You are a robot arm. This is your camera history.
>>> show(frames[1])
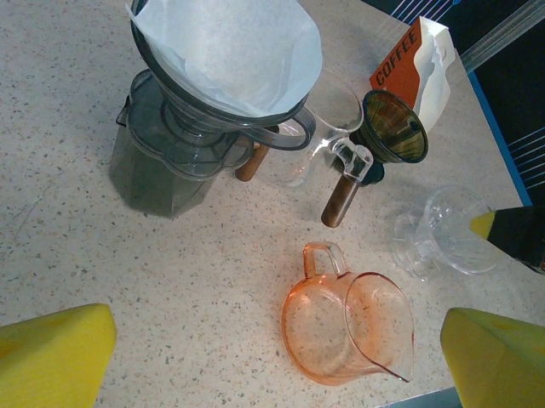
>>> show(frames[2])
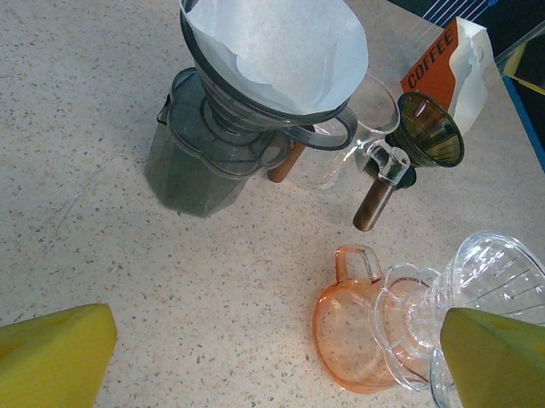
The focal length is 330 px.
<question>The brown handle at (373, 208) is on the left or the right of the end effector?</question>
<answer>right</answer>
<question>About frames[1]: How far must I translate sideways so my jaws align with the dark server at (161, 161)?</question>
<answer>left: 7.8 cm</answer>
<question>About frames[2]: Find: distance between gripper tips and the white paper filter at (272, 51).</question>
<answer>around 16.9 cm</answer>
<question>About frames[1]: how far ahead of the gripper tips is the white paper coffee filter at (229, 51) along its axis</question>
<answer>around 15.7 cm</answer>
